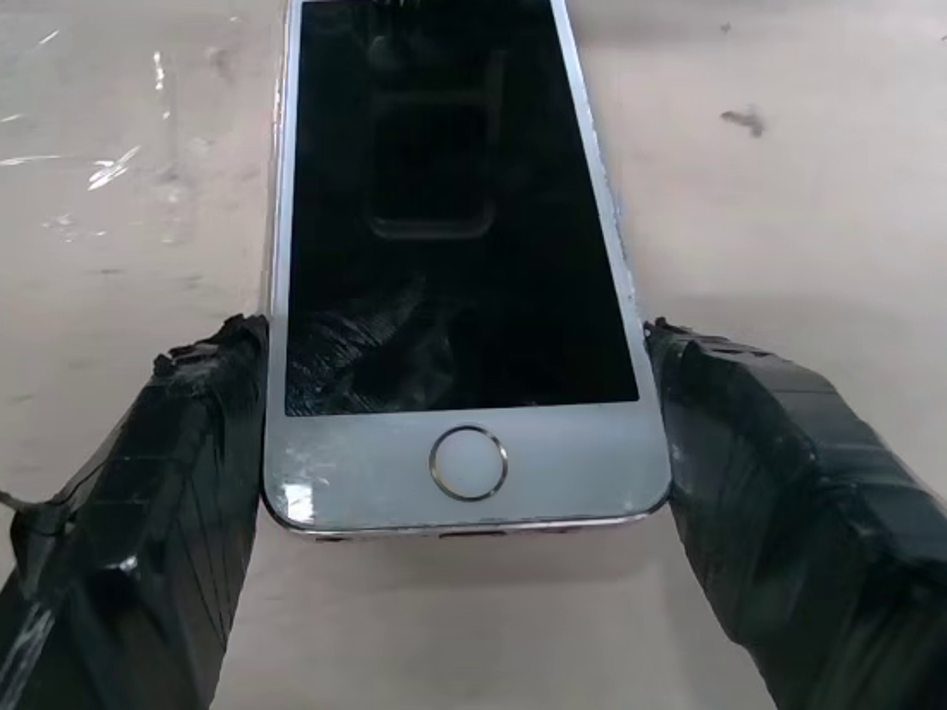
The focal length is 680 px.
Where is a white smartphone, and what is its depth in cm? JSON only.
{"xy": [460, 379], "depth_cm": 9.6}
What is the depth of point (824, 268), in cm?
12.2
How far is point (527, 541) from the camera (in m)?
0.10
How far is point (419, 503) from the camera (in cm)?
8.7
